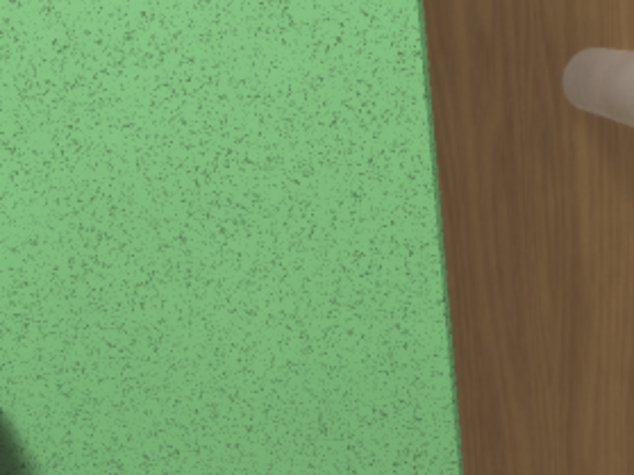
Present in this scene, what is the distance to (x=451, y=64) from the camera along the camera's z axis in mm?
1173

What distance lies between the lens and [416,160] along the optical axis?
0.839 feet

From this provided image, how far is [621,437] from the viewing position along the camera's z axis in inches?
52.65

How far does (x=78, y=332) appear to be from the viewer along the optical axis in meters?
0.27

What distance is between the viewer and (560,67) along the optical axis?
1176 millimetres

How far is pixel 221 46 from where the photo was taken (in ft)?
0.81

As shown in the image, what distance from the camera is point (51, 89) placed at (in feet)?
0.81

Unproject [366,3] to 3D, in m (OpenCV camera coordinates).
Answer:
(0.015, -0.070, 0.243)

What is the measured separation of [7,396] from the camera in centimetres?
27.5

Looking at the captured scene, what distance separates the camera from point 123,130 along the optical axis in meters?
0.25
